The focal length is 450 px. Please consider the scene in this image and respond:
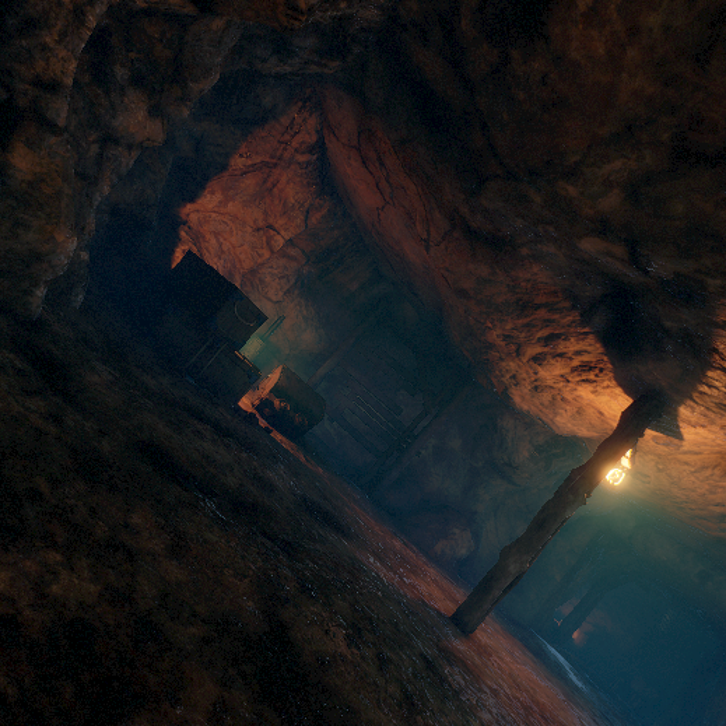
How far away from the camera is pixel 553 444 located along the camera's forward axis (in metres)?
12.9

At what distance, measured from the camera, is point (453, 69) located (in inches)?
187

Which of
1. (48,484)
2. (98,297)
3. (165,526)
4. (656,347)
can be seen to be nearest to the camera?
(48,484)

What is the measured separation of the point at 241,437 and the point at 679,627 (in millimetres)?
24438

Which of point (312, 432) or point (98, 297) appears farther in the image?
point (312, 432)

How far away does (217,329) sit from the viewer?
7.91m

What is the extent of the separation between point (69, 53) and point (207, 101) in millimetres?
4963

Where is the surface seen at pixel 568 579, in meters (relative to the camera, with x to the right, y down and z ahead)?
(7.09, 7.59, 15.74)

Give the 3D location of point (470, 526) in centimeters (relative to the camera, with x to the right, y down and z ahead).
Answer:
(327, 507, 1379)

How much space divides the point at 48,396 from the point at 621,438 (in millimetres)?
7623

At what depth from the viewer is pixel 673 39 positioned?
130 inches

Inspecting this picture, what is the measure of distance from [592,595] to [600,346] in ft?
51.5

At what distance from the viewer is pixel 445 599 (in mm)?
7980

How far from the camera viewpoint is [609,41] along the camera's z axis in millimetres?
3599

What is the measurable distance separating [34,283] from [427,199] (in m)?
5.60

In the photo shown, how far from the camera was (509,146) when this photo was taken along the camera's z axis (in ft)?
15.8

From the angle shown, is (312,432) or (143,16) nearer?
(143,16)

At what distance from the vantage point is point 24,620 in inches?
57.4

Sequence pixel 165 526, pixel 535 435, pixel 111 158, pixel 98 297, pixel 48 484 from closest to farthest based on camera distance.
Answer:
1. pixel 48 484
2. pixel 165 526
3. pixel 111 158
4. pixel 98 297
5. pixel 535 435

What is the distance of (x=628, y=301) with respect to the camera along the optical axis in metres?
6.42

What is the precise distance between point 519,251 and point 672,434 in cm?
502

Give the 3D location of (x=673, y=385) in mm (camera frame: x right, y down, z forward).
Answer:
(4505, 353, 6905)

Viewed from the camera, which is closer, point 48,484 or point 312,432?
point 48,484
